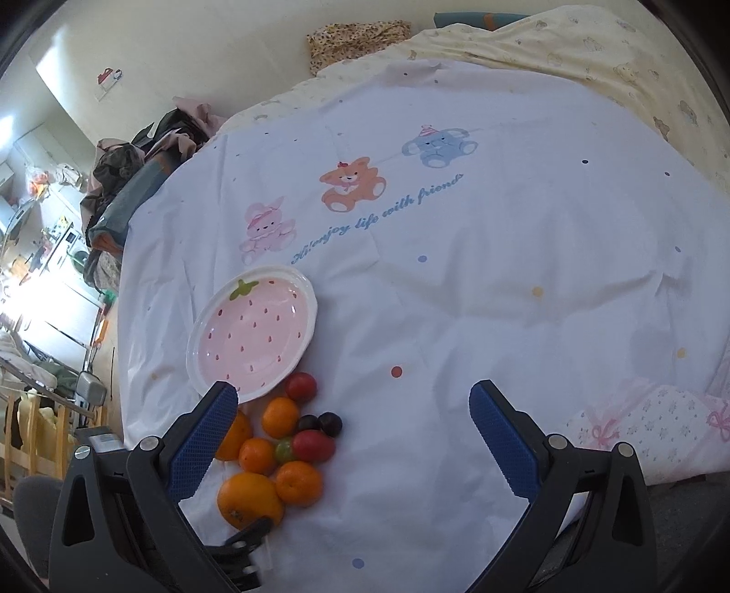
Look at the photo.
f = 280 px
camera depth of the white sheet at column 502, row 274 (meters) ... 0.256
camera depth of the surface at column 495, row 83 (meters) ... 0.442
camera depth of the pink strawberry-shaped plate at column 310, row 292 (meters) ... 0.328
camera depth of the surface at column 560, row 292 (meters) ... 0.219
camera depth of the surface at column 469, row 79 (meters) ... 0.479
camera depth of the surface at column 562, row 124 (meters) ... 0.322
